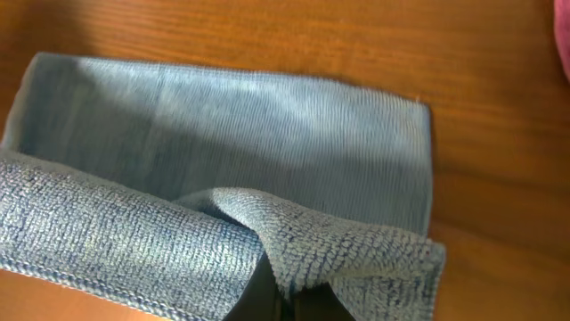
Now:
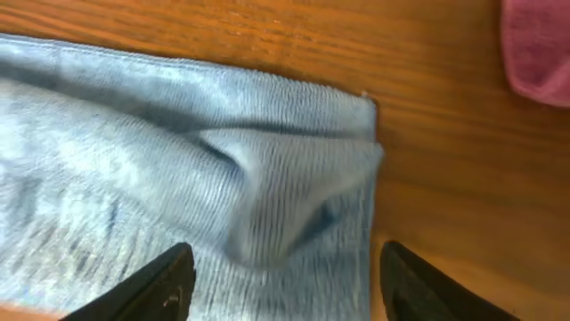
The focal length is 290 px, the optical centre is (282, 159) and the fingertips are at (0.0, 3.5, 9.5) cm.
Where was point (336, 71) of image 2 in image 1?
[392, 78]
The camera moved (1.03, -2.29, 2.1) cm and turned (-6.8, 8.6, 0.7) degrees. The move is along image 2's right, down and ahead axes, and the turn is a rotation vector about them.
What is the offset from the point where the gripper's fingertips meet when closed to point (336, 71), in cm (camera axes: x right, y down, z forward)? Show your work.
Same point in image 1: (392, 78)
Lens distortion: small
Corrected for the turn = (392, 78) rotated by (6.8, -8.6, -0.7) degrees = (347, 43)
Shift in y = 43 - 71 = -28 px
Pixels from centre = 43 - 159 = -116 px
Depth = (focal length × move down - pixels from centre × move ahead) / shift = (290 × (-2.29) - (-116) × 2.1) / (-28) = (-664.1 - (-243.6)) / (-28) = -420.5 / (-28) = 15.0 cm
Right of the camera = (x - centre x) × depth / focal length = (336 - 282) × 15.0 / 290 = 2.8 cm
Down from the camera = (y - centre y) × depth / focal length = (71 - 159) × 15.0 / 290 = -4.6 cm
From the fingertips = (right, down, depth) - fingertips = (2.8, -4.6, 15.0) - (0.0, 3.5, 9.5) = (2.8, -8.1, 5.5) cm
If I closed now, would that point be between the fingertips? no
